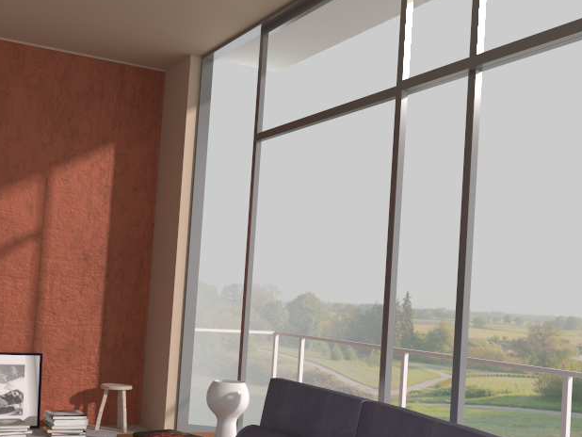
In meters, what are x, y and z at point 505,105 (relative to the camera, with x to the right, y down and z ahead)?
(5.82, -3.05, 22.68)

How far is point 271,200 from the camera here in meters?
23.7

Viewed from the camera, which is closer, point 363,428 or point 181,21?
point 363,428

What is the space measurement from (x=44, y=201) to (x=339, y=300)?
55.9ft

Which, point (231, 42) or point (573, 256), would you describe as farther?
point (573, 256)

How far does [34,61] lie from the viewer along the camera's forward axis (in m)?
6.48

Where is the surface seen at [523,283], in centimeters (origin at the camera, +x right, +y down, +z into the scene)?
(620, 175, 2206)

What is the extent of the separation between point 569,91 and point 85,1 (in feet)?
62.9

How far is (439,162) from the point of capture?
2287cm

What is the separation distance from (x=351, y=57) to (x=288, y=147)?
307 centimetres

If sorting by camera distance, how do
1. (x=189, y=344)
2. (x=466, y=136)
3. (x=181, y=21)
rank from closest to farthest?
(x=466, y=136), (x=181, y=21), (x=189, y=344)

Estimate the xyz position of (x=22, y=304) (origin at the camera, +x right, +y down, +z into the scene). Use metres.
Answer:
(-2.02, 0.65, 6.33)

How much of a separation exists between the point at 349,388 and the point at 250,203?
17.9 metres

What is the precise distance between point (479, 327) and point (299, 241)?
18.0ft

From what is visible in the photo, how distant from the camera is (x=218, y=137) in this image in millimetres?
24270

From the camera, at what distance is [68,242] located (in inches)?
256

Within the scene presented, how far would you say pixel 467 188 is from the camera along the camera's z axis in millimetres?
3561

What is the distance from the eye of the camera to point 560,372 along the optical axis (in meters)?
3.93

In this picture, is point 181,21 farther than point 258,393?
No

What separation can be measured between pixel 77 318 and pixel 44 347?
0.32m

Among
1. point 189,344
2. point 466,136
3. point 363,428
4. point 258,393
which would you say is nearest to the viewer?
point 363,428

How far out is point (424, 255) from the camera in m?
22.7

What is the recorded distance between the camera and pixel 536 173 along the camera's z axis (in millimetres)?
22313
